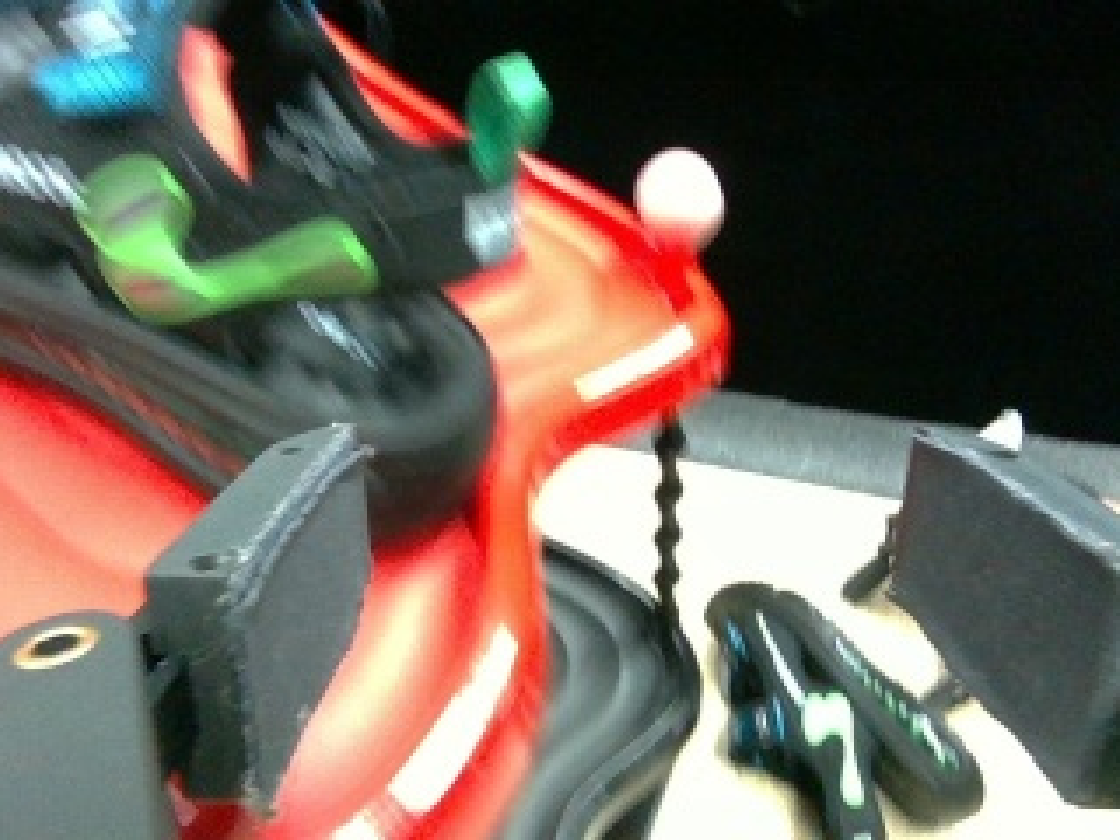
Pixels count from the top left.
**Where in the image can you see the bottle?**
not in the image

**Give the pixel coordinates of the pink knob.**
x=680, y=194

